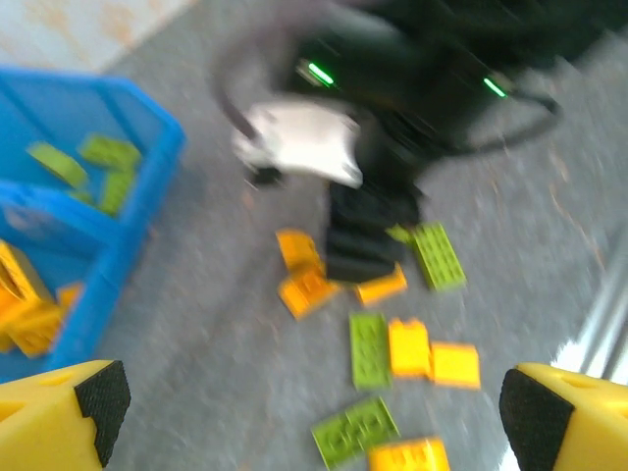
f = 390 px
Should a stitched panorama frame go on the right or left edge to reveal more space on the orange brick located at (x=454, y=362)'s side of the gripper?
Answer: right
Does a rightward nudge carry the orange brick located at (x=454, y=362) toward the centre or away from the centre of the image?
Answer: away from the centre
